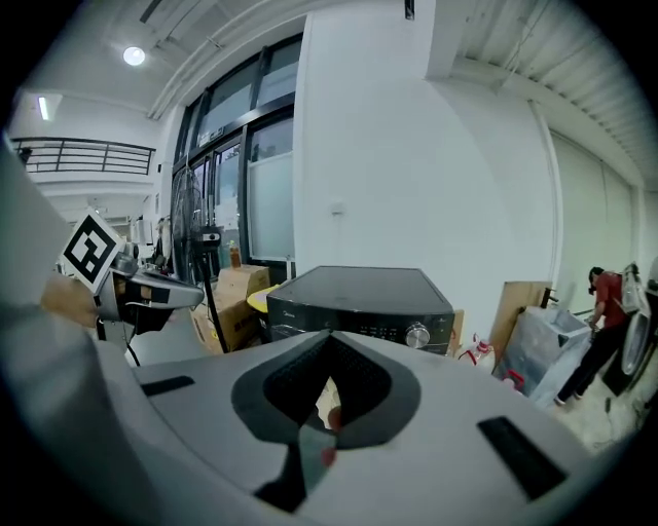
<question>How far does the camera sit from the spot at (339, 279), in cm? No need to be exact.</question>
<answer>About 67 cm from the camera.</answer>
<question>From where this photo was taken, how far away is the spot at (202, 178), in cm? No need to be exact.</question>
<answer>Close to 204 cm.</answer>
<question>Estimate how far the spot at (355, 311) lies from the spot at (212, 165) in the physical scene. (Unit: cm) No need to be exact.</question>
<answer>296 cm or so.</answer>
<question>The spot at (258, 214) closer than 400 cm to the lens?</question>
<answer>yes</answer>
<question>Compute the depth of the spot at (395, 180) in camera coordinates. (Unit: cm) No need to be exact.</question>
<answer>I'd estimate 96 cm.</answer>
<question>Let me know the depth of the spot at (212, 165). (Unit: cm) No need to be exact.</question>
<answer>It's about 191 cm away.</answer>
